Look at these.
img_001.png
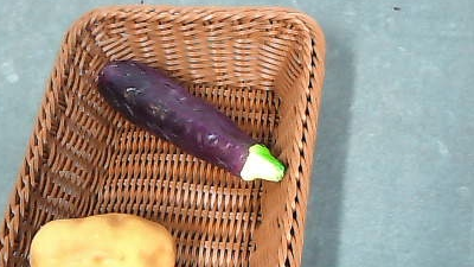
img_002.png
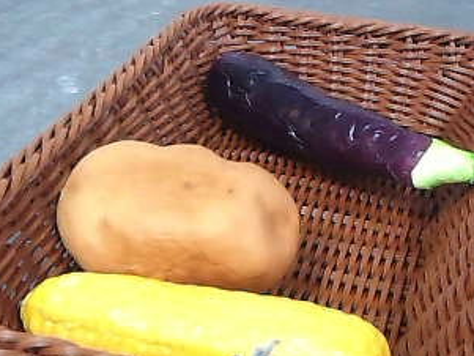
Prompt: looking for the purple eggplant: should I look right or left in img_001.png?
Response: left

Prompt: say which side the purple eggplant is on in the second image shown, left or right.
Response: right

